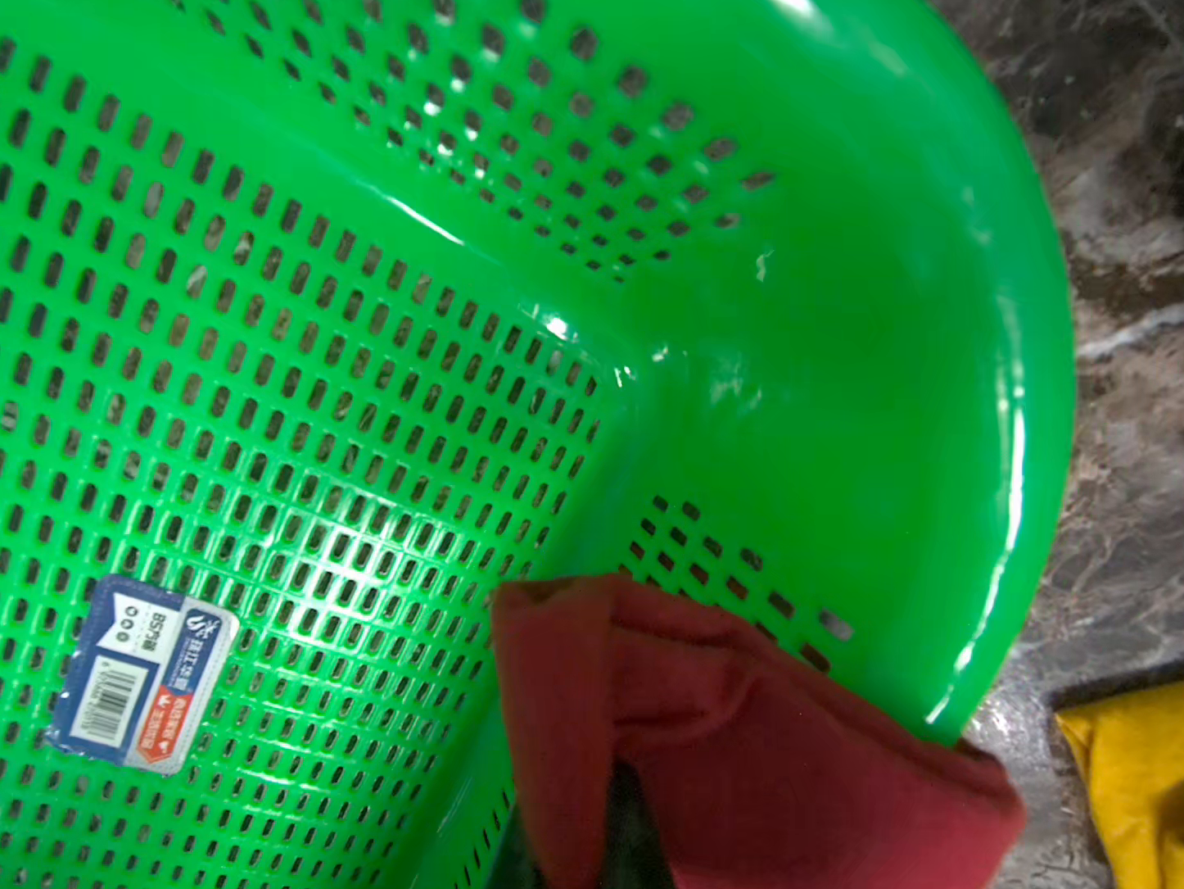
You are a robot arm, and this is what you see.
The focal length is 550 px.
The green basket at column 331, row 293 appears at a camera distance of 6 inches.
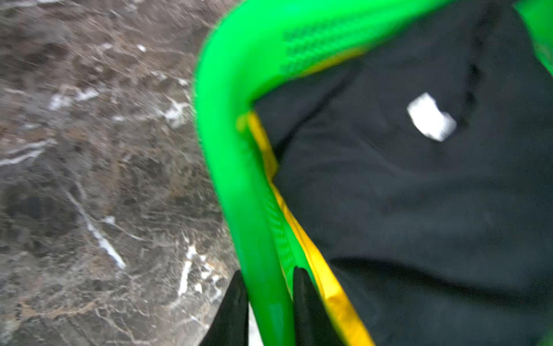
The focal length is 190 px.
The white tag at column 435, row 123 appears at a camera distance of 7 inches.
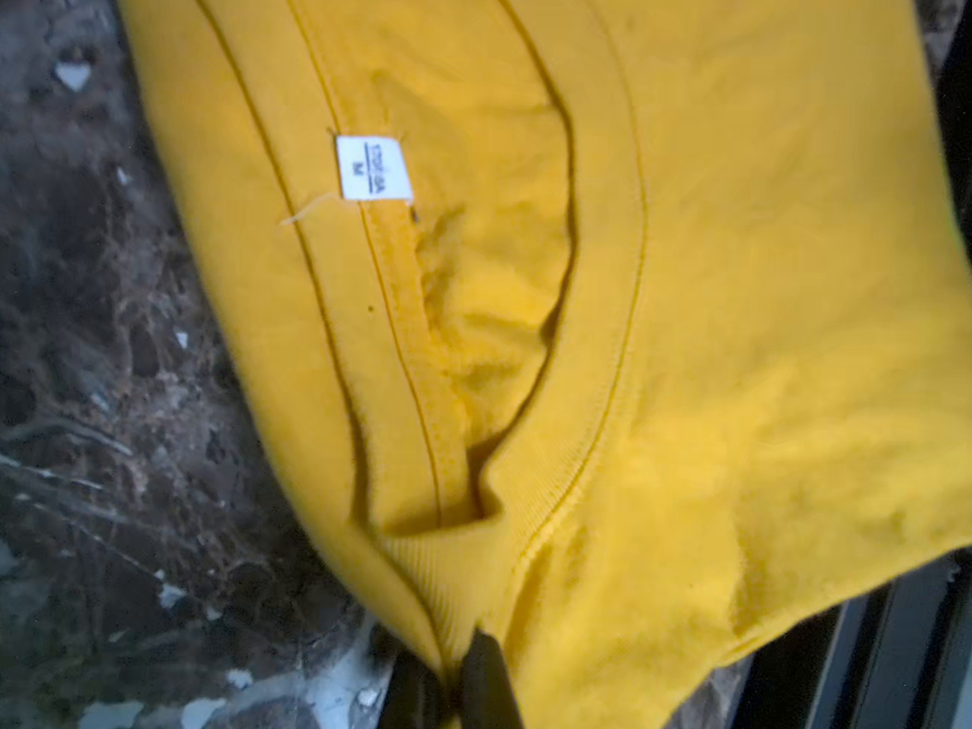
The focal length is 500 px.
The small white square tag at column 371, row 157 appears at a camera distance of 5 inches.
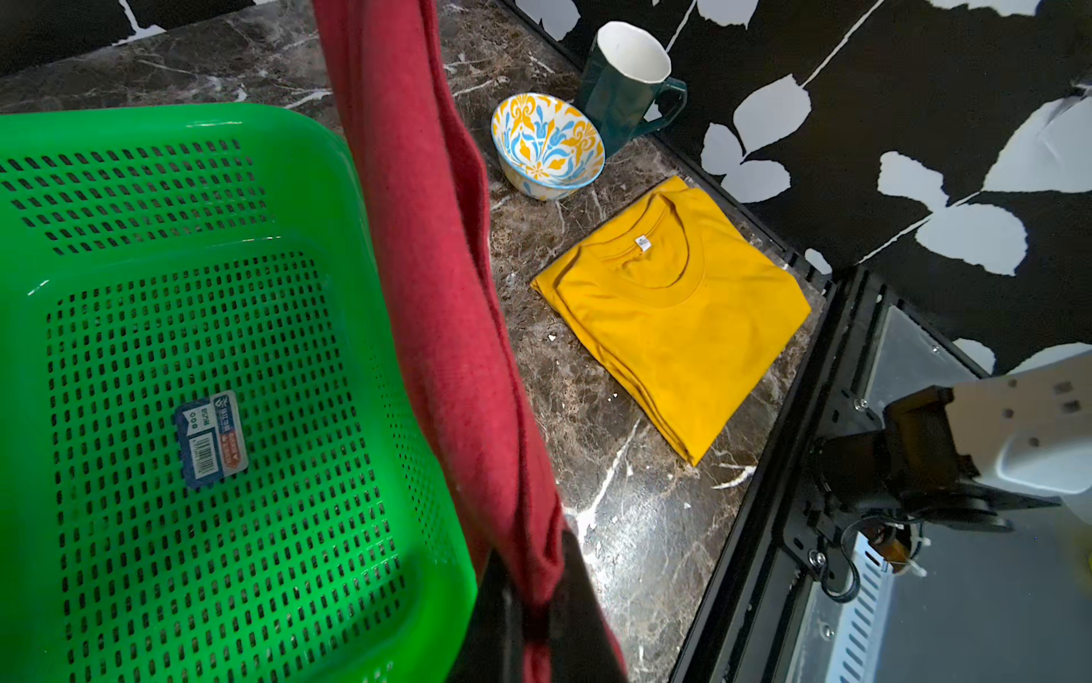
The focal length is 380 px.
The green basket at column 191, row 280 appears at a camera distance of 12 inches.
